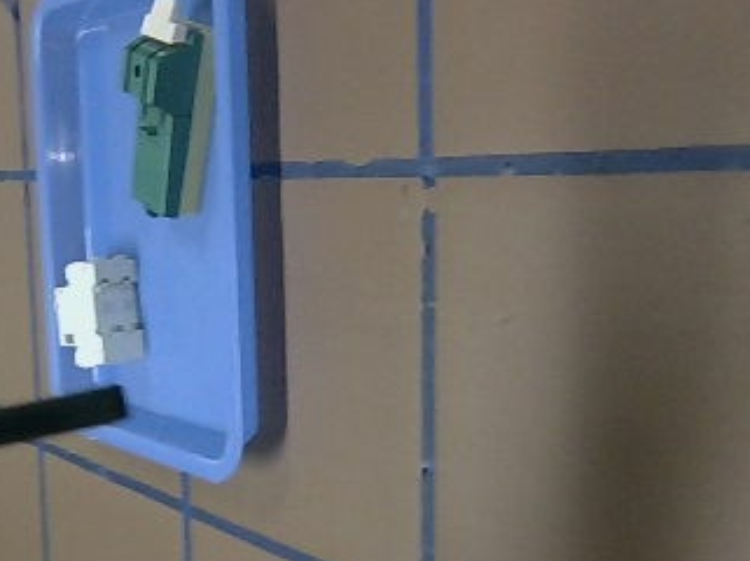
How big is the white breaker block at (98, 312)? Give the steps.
True size ≈ 7.2 cm
Opposite edges: (92, 261), (105, 363)
Size in pixels = √((105 − 92)² + (363 − 261)²) = 103 px
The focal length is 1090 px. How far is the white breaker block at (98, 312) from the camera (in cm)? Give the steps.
Depth = focal length × true size ÷ size in pixels = 1090 × 7.2 ÷ 103 = 76.2 cm
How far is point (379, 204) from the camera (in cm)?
56.8
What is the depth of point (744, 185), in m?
0.41
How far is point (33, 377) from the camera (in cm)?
92.8
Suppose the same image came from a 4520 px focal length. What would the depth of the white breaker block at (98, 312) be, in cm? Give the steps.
Depth = focal length × true size ÷ size in pixels = 4520 × 7.2 ÷ 103 = 316.0 cm
